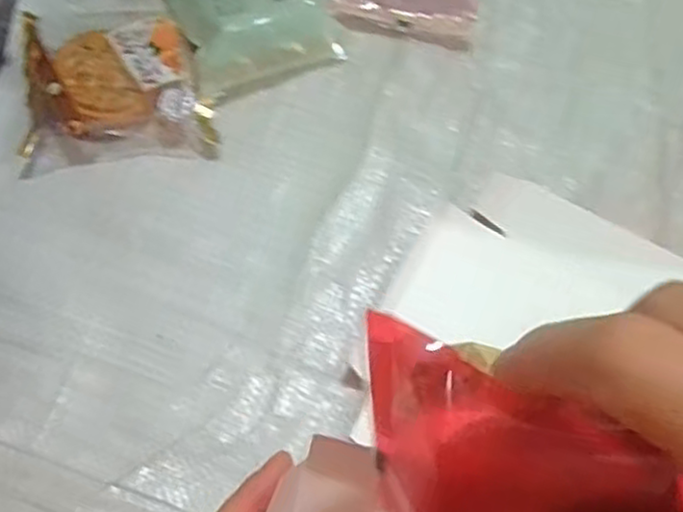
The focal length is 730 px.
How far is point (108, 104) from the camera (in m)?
0.463
